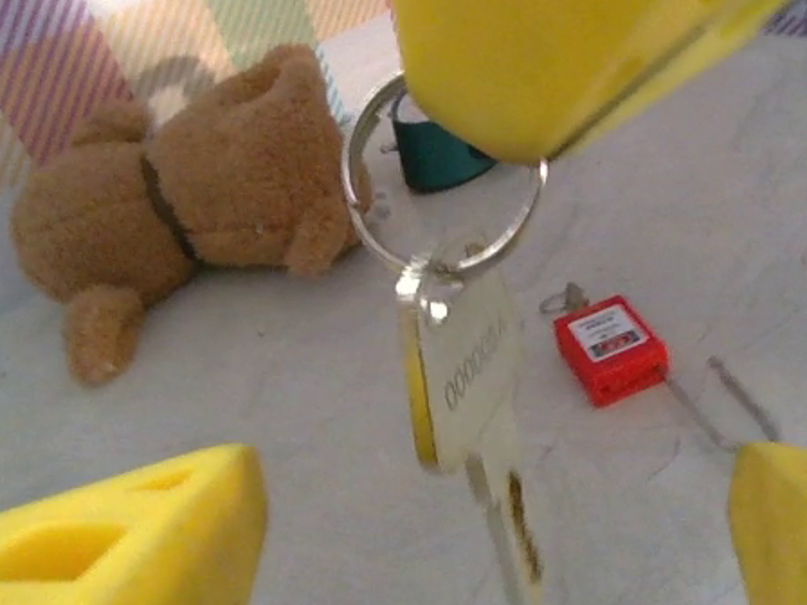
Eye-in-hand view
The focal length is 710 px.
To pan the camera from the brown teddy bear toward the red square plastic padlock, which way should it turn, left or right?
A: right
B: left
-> A
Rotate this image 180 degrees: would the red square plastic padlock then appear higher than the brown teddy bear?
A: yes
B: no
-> A
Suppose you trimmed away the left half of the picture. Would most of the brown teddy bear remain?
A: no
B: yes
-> A
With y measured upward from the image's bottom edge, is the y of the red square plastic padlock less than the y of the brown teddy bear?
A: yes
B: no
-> A
